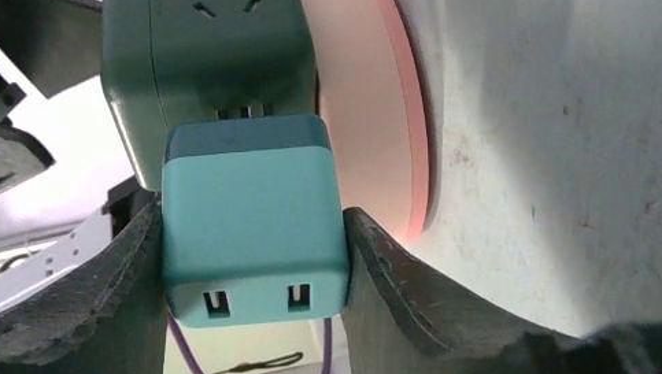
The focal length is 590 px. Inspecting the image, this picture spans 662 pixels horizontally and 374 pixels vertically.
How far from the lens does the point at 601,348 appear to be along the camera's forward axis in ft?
0.138

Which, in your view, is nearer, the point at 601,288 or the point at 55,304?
the point at 55,304

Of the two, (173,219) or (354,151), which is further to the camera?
(354,151)

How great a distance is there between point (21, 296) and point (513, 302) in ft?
1.355

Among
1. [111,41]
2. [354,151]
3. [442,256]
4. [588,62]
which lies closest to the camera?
[588,62]

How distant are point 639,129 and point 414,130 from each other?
0.087m

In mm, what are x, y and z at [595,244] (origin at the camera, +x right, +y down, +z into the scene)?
(44, 9, 106)

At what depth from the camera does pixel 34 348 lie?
2.53 inches

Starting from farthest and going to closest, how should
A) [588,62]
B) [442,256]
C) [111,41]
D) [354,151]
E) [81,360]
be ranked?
[442,256] > [354,151] > [111,41] > [588,62] > [81,360]

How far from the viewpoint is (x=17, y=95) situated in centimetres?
25.5

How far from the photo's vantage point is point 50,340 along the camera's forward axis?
0.226ft

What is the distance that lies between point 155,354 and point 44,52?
176 millimetres

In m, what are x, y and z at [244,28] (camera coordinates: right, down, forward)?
(-0.023, -0.043, 0.155)

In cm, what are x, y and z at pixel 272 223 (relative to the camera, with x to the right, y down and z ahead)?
(-1.3, 0.8, 12.6)

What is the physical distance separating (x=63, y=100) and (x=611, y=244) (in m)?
0.692

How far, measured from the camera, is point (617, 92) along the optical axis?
0.091 m

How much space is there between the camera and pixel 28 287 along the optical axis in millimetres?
438

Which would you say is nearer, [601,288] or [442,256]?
[601,288]

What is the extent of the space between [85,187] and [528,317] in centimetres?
73.3

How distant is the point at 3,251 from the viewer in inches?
30.68

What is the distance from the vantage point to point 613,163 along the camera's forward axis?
0.315 ft

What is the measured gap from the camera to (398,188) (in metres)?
0.179

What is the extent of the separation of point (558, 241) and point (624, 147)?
3.1cm
